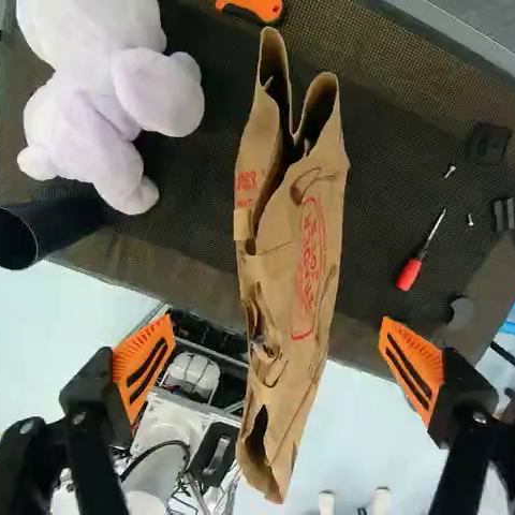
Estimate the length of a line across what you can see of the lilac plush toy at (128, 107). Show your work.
Real size ≈ 22.9 cm
Opposite edges: (25, 107), (203, 107)
Apparent size = 203 - 25 = 178 px
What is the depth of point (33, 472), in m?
0.092
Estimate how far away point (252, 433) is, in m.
0.258
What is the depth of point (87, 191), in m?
0.479
